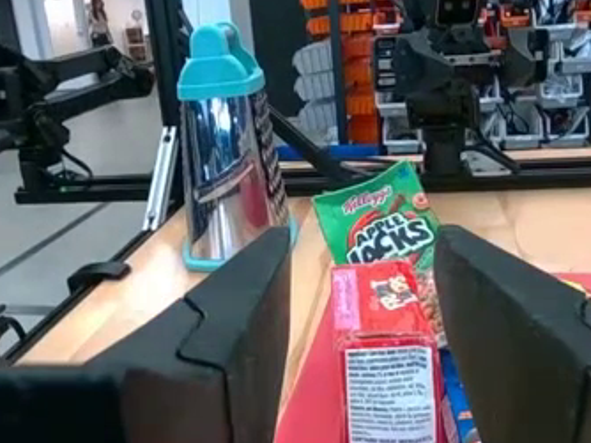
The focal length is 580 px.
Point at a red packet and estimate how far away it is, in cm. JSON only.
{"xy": [399, 427], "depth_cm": 23.4}
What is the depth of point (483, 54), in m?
0.575
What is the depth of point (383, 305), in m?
0.253
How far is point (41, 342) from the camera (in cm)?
48.0
